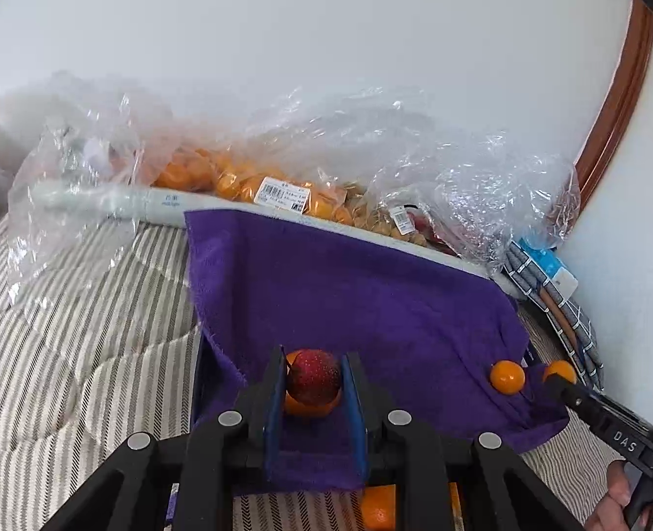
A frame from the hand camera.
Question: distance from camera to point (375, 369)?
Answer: Around 215 mm.

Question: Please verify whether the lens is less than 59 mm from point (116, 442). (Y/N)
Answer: N

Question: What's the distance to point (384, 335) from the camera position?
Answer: 247 mm.

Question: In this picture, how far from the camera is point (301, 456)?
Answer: 116 mm, roughly.

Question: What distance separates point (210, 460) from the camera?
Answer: That's 55 mm.

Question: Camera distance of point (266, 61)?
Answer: Maybe 308 mm.

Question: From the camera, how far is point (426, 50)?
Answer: It's 329 mm away.

